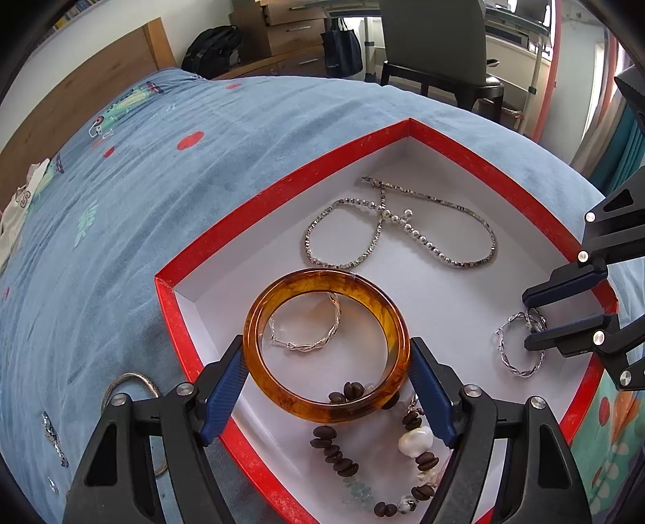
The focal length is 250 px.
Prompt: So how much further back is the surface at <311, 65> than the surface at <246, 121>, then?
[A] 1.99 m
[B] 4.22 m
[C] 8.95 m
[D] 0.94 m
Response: [D]

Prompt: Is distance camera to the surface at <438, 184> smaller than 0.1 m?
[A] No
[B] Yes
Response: [A]

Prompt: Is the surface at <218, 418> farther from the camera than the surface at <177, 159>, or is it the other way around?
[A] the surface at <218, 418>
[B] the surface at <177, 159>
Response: [B]

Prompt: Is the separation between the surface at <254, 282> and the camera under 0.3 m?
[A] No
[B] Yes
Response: [B]

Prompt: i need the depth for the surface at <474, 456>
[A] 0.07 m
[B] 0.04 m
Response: [B]

